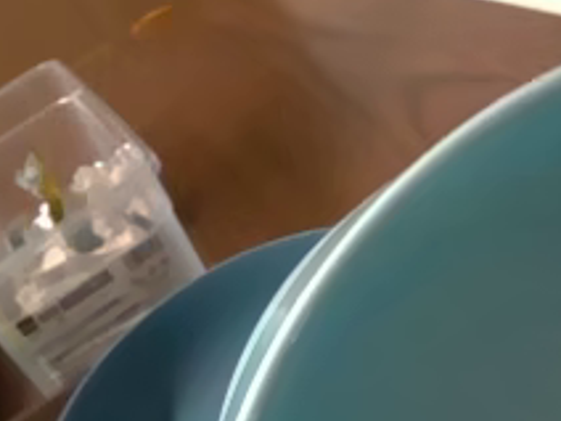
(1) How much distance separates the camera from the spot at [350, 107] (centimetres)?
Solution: Approximately 62.2 centimetres.
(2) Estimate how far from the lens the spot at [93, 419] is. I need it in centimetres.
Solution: Approximately 38.2 centimetres.
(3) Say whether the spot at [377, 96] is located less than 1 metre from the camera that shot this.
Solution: Yes.
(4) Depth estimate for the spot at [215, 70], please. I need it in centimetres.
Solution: Approximately 80.9 centimetres.
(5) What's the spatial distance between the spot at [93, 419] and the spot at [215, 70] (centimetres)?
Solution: Approximately 48.4 centimetres.
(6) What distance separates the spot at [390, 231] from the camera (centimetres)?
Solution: Approximately 11.5 centimetres.
